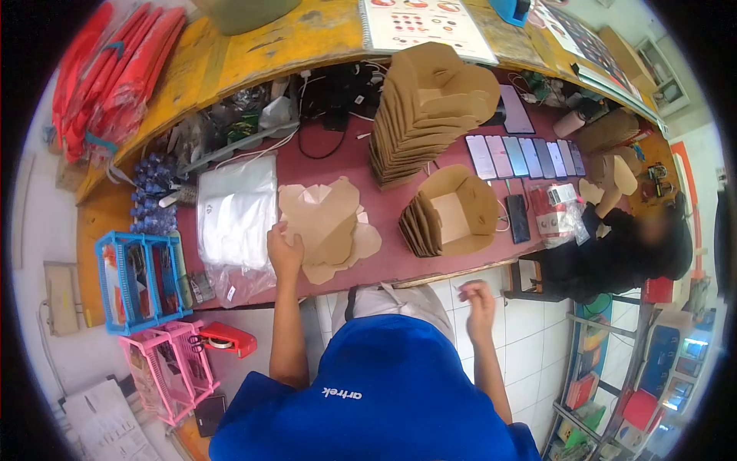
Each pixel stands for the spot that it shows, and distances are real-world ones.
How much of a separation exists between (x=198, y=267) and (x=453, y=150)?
968mm

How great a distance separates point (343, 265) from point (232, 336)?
47.5cm

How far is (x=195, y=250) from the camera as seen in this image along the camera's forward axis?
26.10 inches

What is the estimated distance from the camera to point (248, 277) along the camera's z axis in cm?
66.7

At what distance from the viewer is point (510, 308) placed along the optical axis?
1434 millimetres

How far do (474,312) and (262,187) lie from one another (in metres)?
0.655

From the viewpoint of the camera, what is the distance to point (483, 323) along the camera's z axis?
0.384 meters

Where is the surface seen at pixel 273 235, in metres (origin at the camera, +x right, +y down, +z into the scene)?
(-0.229, -0.017, 0.508)

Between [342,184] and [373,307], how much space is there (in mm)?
367

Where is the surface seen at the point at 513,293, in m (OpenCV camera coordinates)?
(0.897, 0.324, 1.299)

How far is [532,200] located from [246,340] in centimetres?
107.9

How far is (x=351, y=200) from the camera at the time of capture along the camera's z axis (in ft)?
2.186

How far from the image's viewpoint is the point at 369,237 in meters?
0.668

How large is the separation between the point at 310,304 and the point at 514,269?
124.1 cm

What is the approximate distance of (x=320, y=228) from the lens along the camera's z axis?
2.170 ft

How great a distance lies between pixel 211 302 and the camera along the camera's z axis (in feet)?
2.137

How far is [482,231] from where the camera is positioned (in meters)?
0.369

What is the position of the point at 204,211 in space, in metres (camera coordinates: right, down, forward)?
(-0.565, -0.104, 0.637)
